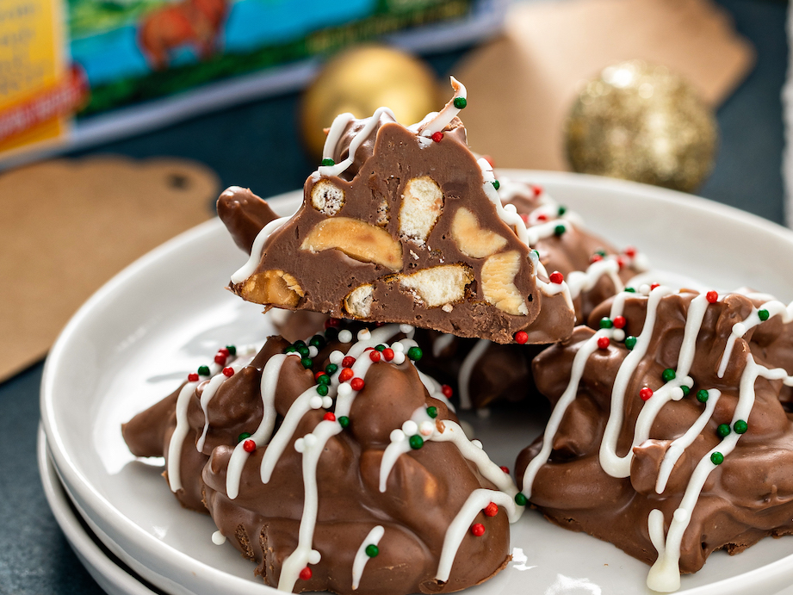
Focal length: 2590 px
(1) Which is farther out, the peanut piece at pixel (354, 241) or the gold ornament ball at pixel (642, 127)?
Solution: gold ornament ball
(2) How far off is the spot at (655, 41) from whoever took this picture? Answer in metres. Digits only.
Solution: 0.601
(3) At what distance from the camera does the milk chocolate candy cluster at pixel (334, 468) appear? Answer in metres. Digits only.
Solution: 0.412
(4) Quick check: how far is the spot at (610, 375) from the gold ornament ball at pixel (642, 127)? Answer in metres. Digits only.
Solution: 0.105
